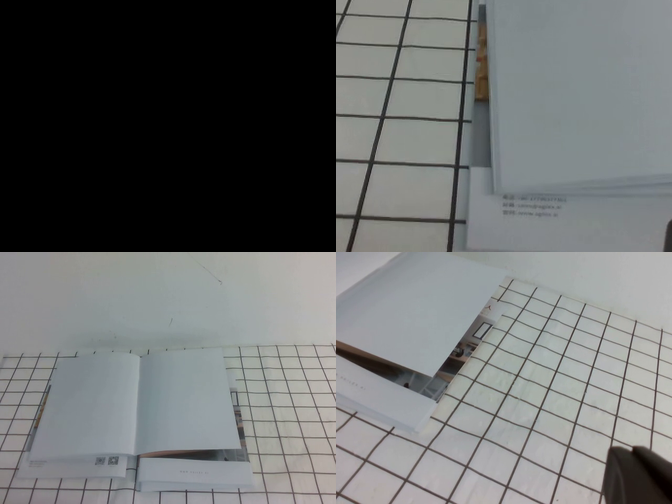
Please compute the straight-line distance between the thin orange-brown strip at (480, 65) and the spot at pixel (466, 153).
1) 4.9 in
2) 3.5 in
2
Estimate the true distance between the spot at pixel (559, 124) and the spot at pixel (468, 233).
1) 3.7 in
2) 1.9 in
1
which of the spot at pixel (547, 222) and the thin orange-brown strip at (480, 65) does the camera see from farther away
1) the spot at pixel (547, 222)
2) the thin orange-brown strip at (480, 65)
2
